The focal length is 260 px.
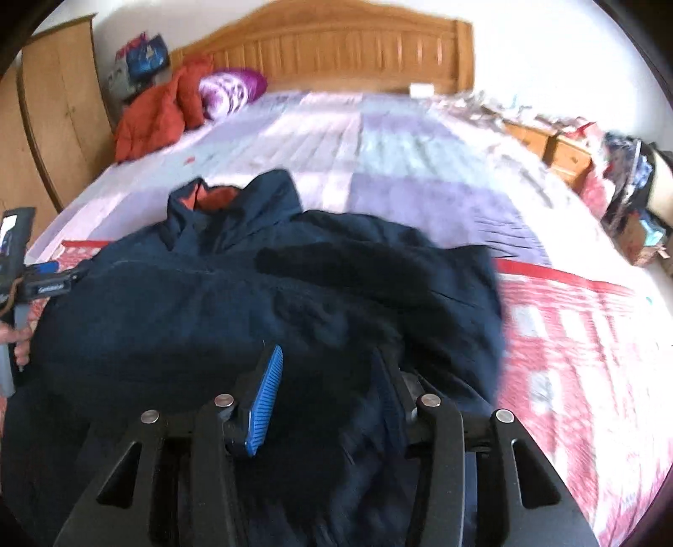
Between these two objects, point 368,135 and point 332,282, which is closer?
point 332,282

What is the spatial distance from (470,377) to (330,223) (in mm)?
197

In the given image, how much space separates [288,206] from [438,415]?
0.281 m

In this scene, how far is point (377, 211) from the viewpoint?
1.141 ft

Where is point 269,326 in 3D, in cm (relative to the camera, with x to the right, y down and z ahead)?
(-3.8, 2.8, 15.7)

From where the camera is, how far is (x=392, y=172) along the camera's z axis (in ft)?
1.435

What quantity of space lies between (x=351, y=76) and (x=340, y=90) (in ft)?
0.388

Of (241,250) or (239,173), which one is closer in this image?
(241,250)

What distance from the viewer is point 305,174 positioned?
0.448m

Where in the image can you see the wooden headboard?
(337, 46)

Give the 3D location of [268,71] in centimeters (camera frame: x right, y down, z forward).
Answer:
(-39.1, -131.4, 118.8)

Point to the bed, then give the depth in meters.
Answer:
(379, 139), 0.585 meters

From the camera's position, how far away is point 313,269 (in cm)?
18.2

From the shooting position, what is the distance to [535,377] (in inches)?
6.67

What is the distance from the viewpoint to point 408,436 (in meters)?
0.063

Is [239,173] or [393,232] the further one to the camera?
[239,173]

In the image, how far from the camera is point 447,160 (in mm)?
487

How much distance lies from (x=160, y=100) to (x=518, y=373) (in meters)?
1.434

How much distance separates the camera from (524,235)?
1.006 ft
